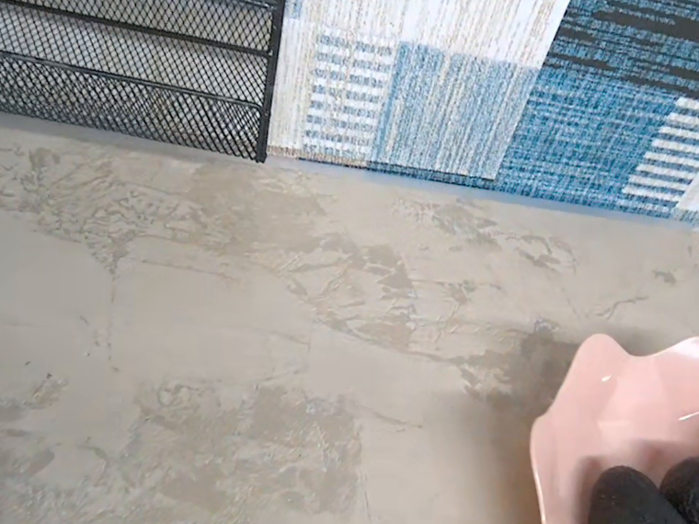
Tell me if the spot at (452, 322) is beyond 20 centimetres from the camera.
Yes.

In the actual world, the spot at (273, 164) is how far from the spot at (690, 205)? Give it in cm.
Best guess: 43.3 centimetres.

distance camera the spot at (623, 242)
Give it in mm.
588 millimetres, roughly.

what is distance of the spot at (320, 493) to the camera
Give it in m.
Around 0.363 metres.

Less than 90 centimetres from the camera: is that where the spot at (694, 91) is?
Yes.

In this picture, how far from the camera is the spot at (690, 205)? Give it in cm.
Close to 64.5 centimetres.

